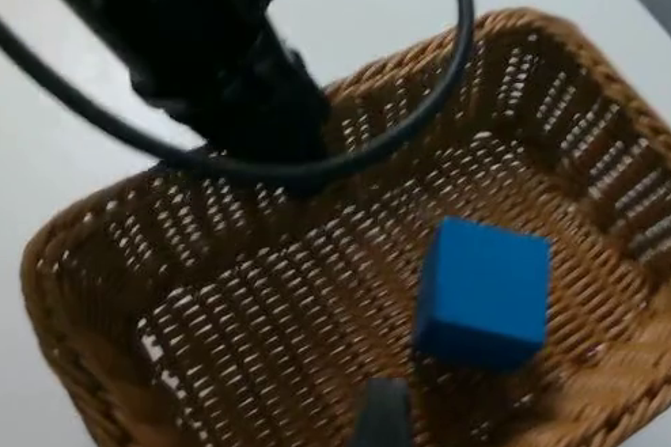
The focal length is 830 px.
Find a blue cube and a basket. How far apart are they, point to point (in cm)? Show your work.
Blue cube: at (484, 287), depth ≈ 35.3 cm
Basket: at (215, 321), depth ≈ 43.6 cm
Gap across the image ≈ 13.0 cm
Depth gap = 43.6 - 35.3 = 8.3 cm
Distance = √(gap across the image² + depth gap²) = √(13.0² + 8.3²) = 15.4 cm
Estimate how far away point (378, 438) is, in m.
0.098
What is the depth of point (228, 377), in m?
0.420
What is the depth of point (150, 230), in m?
0.400
